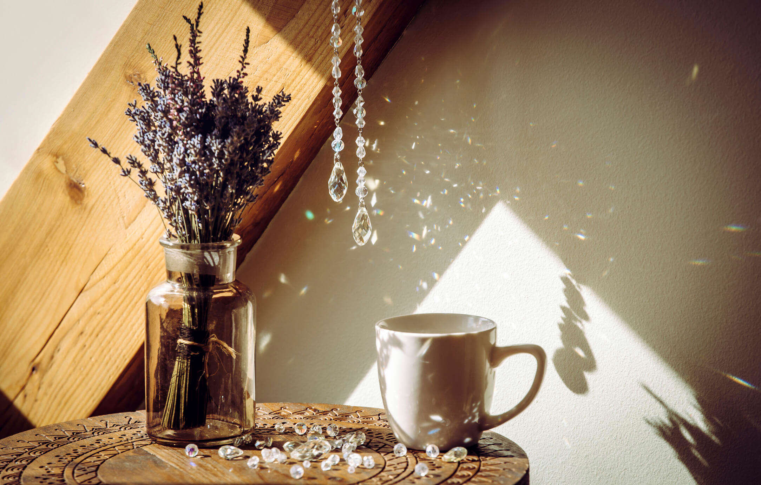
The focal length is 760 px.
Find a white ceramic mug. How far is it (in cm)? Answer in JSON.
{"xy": [444, 377], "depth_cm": 53.4}
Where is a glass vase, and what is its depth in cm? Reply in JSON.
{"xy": [200, 348], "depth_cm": 55.8}
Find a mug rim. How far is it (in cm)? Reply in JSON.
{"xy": [431, 333], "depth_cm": 59.6}
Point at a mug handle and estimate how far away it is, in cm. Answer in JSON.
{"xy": [534, 386], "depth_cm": 56.4}
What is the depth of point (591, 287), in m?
0.644
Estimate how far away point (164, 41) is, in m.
0.664
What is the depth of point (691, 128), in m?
0.603
